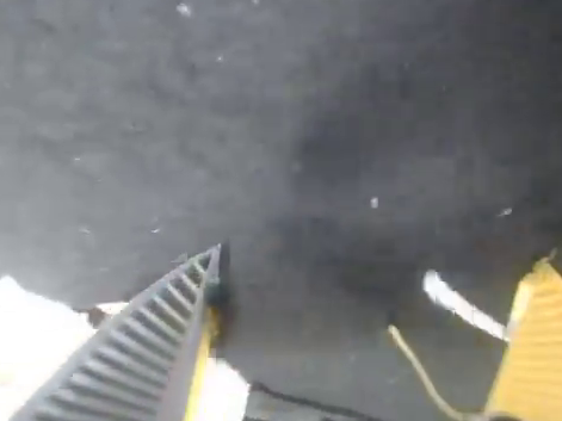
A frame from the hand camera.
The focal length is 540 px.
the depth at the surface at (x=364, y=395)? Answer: 23.0 cm.
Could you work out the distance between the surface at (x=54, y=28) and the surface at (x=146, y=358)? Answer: 7.8 cm.
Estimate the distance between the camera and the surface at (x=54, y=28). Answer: 12.3 cm.
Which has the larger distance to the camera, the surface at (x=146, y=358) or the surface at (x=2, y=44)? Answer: The surface at (x=2, y=44).
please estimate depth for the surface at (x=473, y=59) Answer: 10.6 cm.
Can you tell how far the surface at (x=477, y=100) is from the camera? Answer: 11.2 cm.
